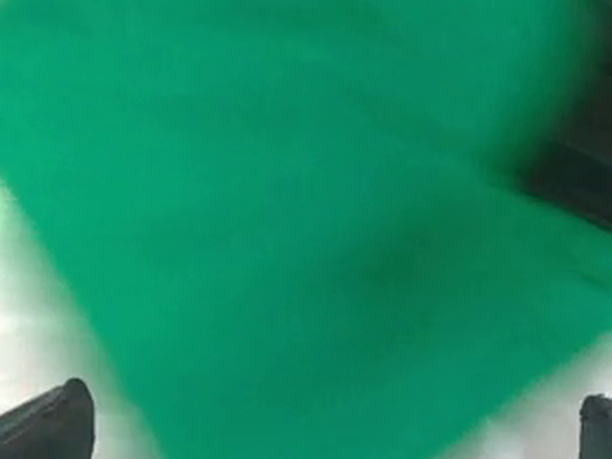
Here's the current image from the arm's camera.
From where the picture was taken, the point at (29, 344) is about 30cm away.
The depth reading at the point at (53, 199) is 30cm.
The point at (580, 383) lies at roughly 34cm from the camera.
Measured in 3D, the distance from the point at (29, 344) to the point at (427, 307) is 15cm.
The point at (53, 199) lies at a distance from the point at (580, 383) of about 22cm.
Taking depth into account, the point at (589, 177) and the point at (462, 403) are 11cm apart.
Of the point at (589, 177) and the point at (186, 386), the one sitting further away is the point at (186, 386).
